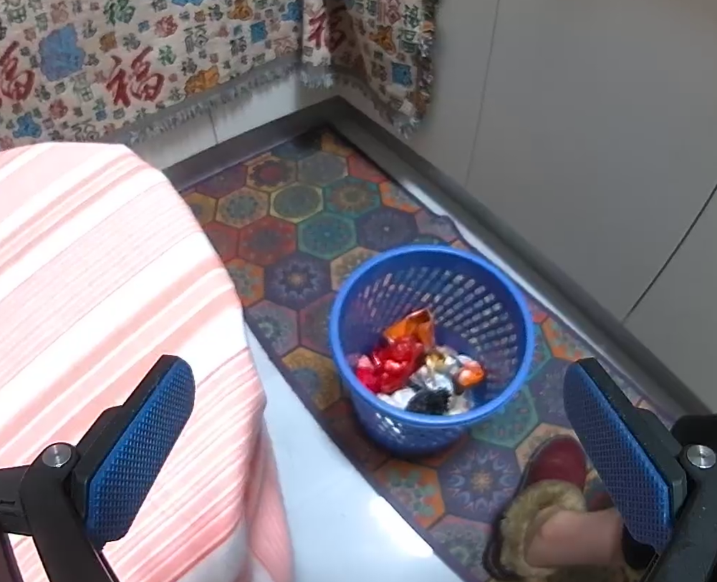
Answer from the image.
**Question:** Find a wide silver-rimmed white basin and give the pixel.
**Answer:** no wide silver-rimmed white basin in view

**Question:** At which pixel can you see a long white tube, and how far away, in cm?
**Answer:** not in frame

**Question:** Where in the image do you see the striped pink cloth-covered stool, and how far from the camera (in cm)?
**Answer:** 8,304, 28.9 cm

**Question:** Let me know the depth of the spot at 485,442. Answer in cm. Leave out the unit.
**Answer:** 67.5

